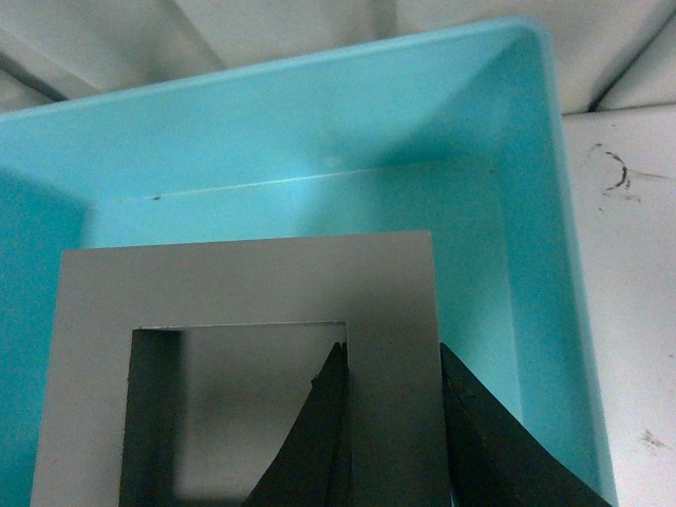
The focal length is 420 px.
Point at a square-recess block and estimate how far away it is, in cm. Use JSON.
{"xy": [195, 305], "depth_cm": 9.3}
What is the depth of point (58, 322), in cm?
9.5
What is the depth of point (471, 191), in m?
0.252
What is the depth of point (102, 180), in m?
0.288
